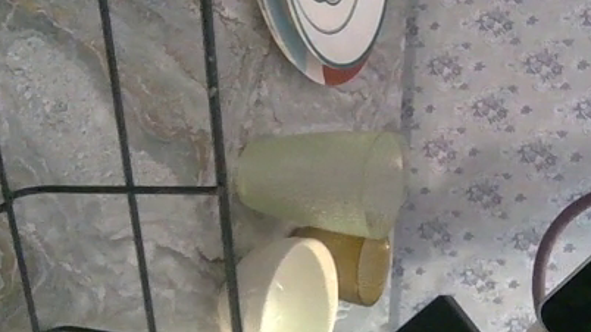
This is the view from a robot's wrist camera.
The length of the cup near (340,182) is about thirteen centimetres.
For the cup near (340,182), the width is seven centimetres.
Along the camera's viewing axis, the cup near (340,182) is forty-one centimetres out.
